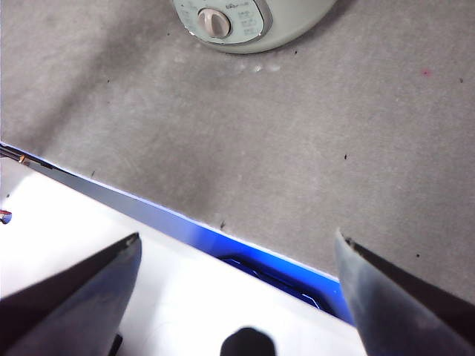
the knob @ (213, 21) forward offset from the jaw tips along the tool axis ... 31 cm.
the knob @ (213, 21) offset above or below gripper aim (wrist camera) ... Up 10 cm.
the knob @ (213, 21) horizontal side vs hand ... Left.
